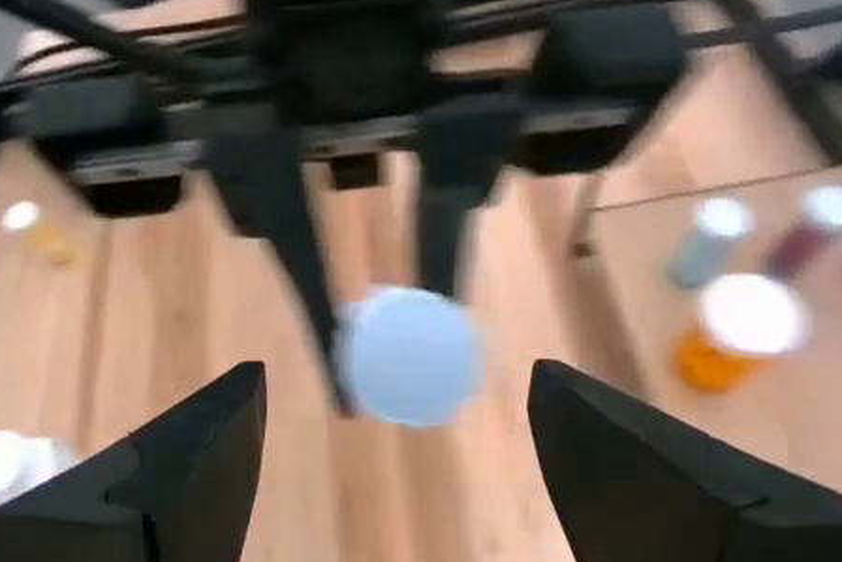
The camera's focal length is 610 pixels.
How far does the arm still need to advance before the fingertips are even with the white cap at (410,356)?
Roughly 6 millimetres.
